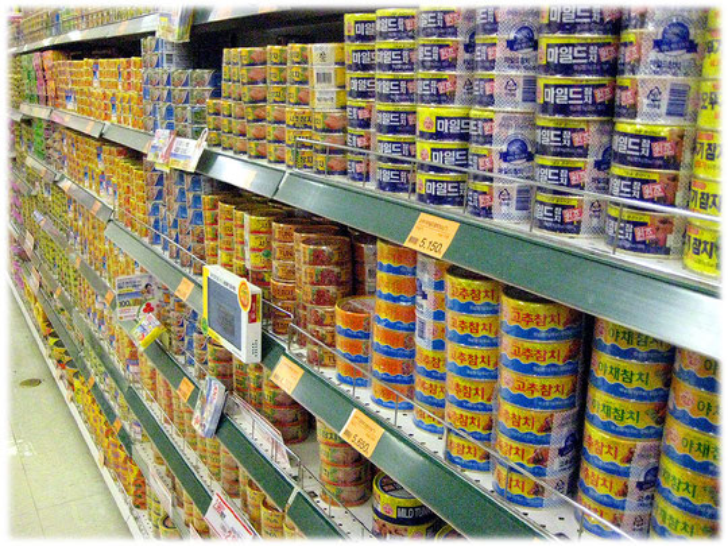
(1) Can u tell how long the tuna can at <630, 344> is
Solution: 3.0 in.
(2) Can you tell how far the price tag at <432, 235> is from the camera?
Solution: 43.4 in.
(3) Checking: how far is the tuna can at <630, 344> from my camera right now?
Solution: 38.0 in.
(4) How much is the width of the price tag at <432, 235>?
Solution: 2.3 in.
